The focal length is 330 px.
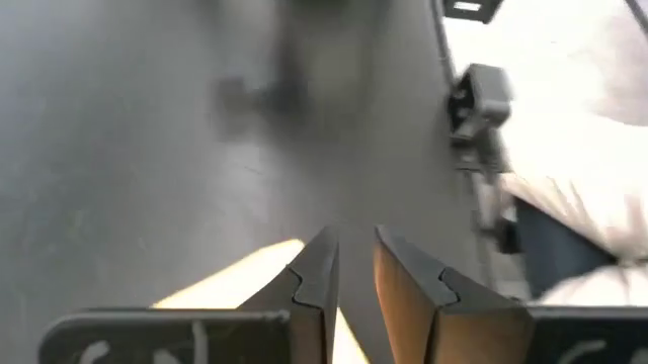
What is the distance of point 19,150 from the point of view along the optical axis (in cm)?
22.8

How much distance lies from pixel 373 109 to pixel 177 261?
0.18 m

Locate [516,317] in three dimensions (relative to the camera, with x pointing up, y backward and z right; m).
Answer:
(-0.015, -0.038, 0.022)

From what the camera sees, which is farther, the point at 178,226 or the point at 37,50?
the point at 37,50

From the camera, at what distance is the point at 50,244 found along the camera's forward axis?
7.77 inches

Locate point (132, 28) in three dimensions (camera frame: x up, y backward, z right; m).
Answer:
(0.142, -0.294, -0.177)

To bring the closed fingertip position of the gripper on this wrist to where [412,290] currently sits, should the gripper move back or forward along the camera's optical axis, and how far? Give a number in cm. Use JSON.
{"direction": "back", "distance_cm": 4.1}

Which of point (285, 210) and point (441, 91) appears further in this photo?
point (441, 91)

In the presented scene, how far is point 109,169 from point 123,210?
0.04 m

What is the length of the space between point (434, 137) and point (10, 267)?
29.2cm

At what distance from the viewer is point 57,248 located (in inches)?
7.73

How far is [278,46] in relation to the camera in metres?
0.30

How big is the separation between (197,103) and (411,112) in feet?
0.57

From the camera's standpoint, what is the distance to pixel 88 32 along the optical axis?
28.8 centimetres

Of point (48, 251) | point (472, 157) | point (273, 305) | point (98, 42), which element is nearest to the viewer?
point (273, 305)

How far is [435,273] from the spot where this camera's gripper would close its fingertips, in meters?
0.04

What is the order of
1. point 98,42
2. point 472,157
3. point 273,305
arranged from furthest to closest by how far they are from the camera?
point 98,42
point 472,157
point 273,305

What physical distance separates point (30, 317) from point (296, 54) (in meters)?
0.26

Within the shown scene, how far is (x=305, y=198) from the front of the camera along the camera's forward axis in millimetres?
225

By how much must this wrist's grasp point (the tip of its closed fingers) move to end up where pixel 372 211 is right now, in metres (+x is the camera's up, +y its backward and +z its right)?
(0.001, -0.114, 0.021)

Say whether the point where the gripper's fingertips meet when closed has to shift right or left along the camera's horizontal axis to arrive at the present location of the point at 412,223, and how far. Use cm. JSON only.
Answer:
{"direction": "right", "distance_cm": 4.8}

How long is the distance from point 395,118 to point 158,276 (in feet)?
0.67

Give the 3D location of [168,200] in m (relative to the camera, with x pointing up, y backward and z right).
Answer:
(-0.010, -0.217, -0.105)

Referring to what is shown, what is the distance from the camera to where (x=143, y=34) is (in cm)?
29.2

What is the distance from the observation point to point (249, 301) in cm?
6.1

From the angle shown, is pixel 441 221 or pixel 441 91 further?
pixel 441 91

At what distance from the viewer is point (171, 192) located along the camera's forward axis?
22.0cm
